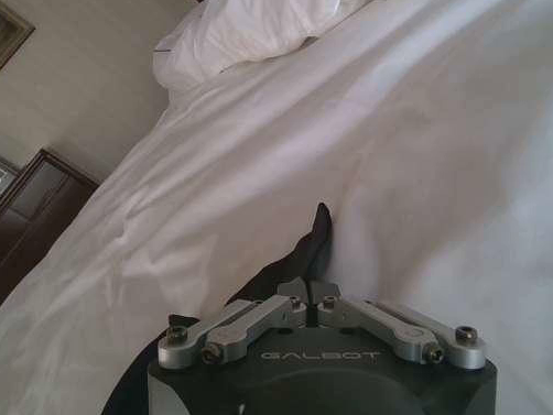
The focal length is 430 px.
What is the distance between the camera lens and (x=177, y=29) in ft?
4.195

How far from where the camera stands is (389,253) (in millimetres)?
217

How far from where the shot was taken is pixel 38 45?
291.4 cm

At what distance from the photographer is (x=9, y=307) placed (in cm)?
122.3

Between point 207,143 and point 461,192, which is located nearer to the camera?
point 461,192

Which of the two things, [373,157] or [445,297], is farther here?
[373,157]

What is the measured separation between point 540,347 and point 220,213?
33.7cm

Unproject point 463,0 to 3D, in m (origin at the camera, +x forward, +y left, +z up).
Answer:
(0.317, -0.142, 0.158)

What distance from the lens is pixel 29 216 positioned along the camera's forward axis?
2.641m

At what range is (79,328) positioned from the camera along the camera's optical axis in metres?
0.566

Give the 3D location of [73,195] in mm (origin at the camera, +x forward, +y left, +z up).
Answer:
(2719, 1273, 78)

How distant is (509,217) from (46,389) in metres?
0.554

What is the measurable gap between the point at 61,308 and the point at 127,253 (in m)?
0.240

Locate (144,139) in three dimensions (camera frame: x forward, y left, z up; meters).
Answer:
(1.323, 0.403, 0.210)

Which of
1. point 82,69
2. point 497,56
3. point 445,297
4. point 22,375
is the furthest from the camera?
point 82,69

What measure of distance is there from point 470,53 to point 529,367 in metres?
0.190

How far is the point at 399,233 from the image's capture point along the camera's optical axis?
217mm

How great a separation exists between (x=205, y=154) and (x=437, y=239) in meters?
0.435

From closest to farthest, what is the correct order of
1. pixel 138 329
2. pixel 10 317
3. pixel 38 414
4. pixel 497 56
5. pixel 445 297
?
pixel 445 297 → pixel 497 56 → pixel 138 329 → pixel 38 414 → pixel 10 317

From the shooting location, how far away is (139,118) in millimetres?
3250

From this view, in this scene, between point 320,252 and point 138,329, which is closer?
point 320,252

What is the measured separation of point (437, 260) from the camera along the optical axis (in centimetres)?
19.0

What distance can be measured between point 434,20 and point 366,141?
0.117 m
